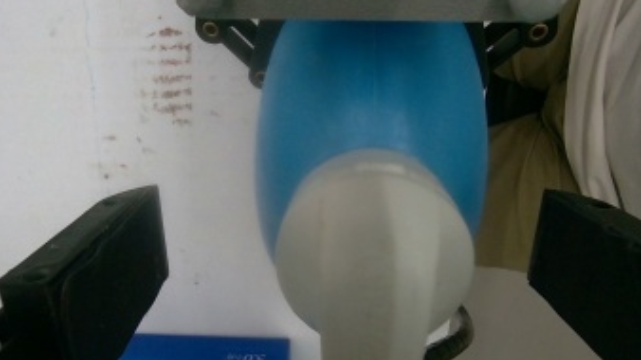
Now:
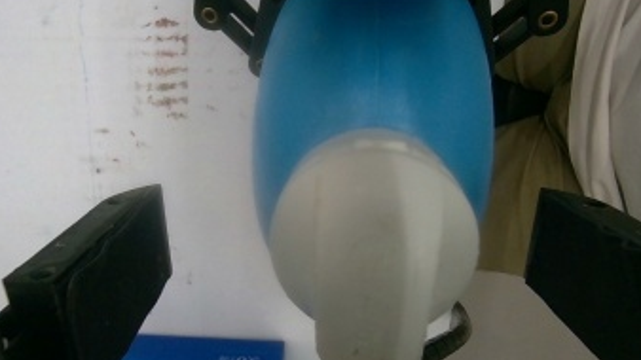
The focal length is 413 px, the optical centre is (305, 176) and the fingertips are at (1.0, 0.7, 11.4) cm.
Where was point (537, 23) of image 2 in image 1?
[528, 36]
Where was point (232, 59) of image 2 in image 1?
[234, 67]
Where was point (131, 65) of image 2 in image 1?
[137, 73]
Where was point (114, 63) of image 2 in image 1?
[120, 72]
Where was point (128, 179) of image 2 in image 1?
[135, 183]
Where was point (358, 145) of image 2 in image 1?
[358, 167]
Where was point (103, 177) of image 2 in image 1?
[111, 182]
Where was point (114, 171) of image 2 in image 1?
[122, 176]
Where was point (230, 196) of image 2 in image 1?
[234, 199]
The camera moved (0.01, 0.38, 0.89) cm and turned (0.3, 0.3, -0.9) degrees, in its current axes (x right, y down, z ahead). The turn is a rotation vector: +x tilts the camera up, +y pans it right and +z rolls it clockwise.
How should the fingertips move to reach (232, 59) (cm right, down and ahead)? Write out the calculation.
Match in image 1: (234, 67)
Lens distortion: small
Without the rotation = (234, 67) rotated by (-0.3, -0.3, 0.9) degrees = (234, 68)
Parallax in y = 68 − 59 = 9 px, too small to triangulate
Depth by eye ≈ 30.0 cm
Right of the camera = (x − centre x) × depth ÷ focal length = (232 − 305) × 30.0 ÷ 413 = -5.3 cm
Down from the camera = (y − centre y) × depth ÷ focal length = (59 − 176) × 30.0 ÷ 413 = -8.5 cm
Offset = (right, down, depth) − fingertips = (-5.3, -8.5, 30.0) − (1.0, 0.7, 11.4) = (-6.3, -9.2, 18.6) cm
Between the fingers? no
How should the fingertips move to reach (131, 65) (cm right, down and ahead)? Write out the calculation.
Match in image 1: (137, 73)
Lens distortion: small
Without the rotation = (137, 73) rotated by (-0.3, -0.3, 0.9) degrees = (136, 72)
Parallax in y = 72 − 65 = 7 px, too small to triangulate
Depth by eye ≈ 30.2 cm
Right of the camera = (x − centre x) × depth ÷ focal length = (131 − 305) × 30.2 ÷ 413 = -12.7 cm
Down from the camera = (y − centre y) × depth ÷ focal length = (65 − 176) × 30.2 ÷ 413 = -8.1 cm
Offset = (right, down, depth) − fingertips = (-12.7, -8.1, 30.2) − (1.0, 0.7, 11.4) = (-13.7, -8.8, 18.8) cm
Between the fingers? no
